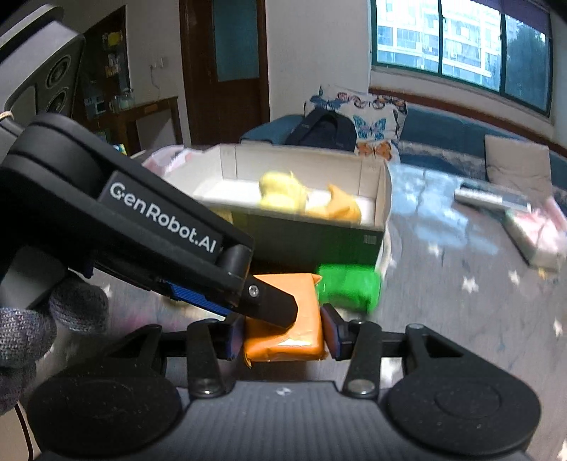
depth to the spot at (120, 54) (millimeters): 2039
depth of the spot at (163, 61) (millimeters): 1900
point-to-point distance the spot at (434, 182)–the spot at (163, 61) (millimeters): 2650
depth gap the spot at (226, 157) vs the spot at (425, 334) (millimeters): 347
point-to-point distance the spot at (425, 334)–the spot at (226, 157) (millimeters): 420
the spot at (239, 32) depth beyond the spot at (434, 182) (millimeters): 1350
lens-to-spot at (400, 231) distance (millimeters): 326
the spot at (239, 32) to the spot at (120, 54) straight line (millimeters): 1573
